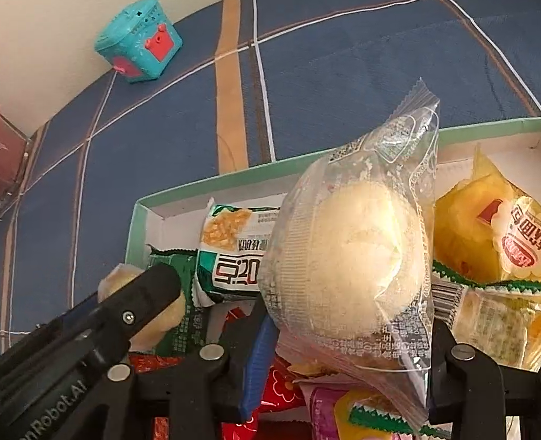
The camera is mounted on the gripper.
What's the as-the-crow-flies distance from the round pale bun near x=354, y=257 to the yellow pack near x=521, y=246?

8.3 cm

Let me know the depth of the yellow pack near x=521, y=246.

10.6 cm

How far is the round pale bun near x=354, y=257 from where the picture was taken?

8.9 cm

